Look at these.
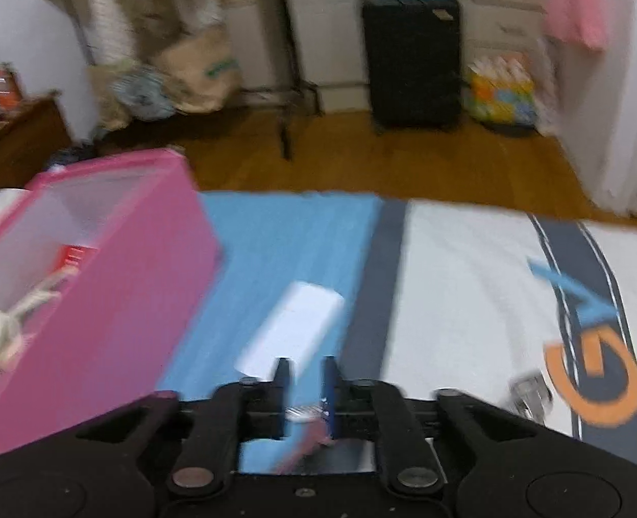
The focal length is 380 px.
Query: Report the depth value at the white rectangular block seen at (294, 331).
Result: Roughly 26.1 cm.
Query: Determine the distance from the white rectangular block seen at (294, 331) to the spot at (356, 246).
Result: About 9.9 cm, straight-line.
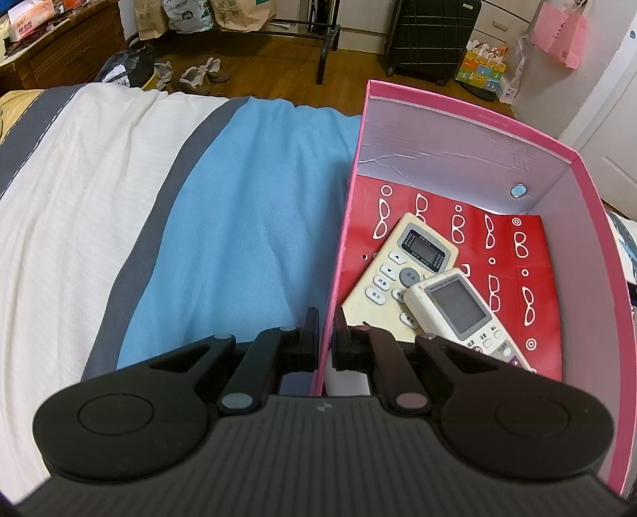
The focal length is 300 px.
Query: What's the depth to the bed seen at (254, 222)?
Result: It's roughly 24.6 cm from the lens.
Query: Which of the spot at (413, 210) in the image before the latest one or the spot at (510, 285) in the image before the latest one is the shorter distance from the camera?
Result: Closer: the spot at (510, 285) in the image before the latest one
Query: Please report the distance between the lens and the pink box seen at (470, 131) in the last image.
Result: The pink box seen at (470, 131) in the last image sits about 20.6 cm away.
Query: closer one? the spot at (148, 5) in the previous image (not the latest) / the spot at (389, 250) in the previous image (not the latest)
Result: The spot at (389, 250) in the previous image (not the latest), by the look of it.
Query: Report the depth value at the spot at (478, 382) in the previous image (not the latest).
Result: That's 21.1 cm.
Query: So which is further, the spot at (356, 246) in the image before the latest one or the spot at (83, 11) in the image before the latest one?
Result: The spot at (83, 11) in the image before the latest one is further.
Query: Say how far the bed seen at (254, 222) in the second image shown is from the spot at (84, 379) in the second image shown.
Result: That's roughly 19.8 cm.
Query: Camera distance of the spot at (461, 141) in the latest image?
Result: Roughly 21.6 cm.
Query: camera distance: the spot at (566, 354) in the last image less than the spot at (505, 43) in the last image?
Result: yes
